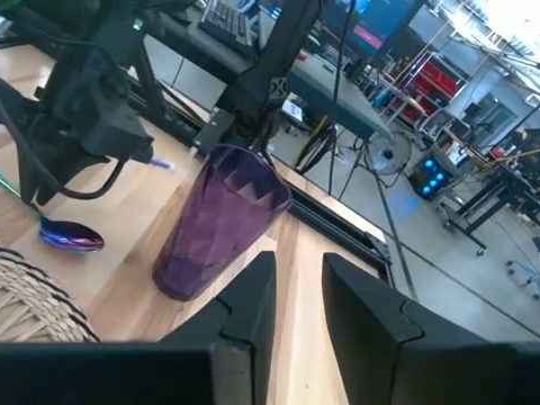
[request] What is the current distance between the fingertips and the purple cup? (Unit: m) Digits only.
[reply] 0.210
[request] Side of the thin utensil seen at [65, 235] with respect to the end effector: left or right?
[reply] left
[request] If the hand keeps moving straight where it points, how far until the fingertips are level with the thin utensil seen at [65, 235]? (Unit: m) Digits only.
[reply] 0.214
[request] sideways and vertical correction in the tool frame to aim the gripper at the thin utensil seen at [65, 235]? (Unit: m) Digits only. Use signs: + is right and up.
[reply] (-0.199, -0.093)
